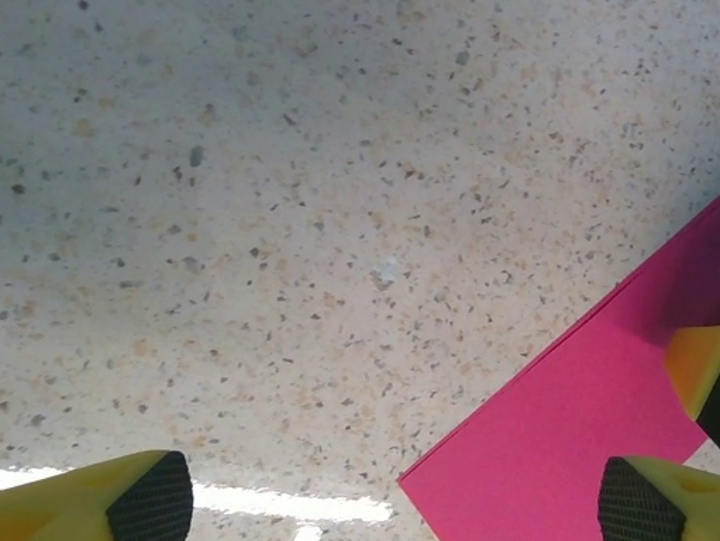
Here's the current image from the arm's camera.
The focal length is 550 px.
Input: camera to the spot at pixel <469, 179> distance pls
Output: Around 18cm.
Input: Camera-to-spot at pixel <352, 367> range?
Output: Estimated at 17cm.
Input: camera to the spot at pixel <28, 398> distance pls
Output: Somewhere near 14cm.
